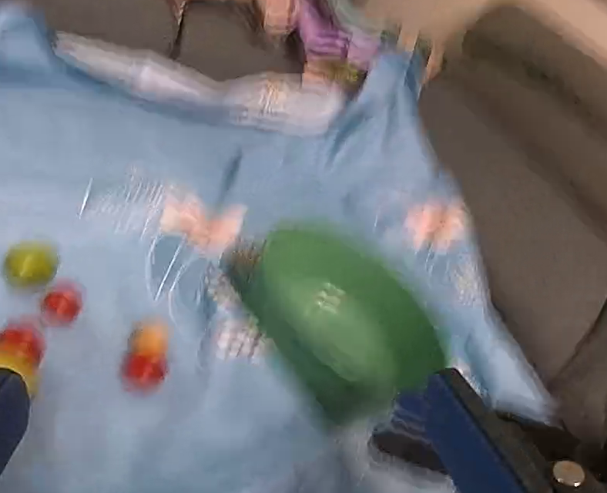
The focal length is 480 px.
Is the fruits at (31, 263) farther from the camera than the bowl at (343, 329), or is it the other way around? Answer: The bowl
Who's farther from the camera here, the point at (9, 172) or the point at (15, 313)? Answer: The point at (9, 172)
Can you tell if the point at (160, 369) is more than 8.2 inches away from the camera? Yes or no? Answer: Yes
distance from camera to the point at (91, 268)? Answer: About 14.2 inches
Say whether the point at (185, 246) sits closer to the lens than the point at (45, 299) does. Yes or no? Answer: No
